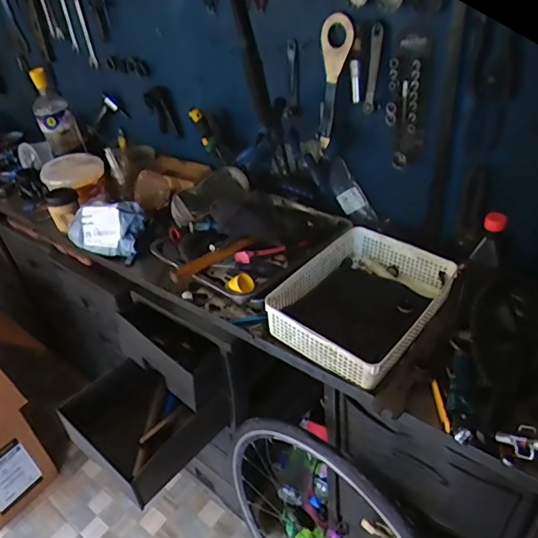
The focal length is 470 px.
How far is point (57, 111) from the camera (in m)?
1.466
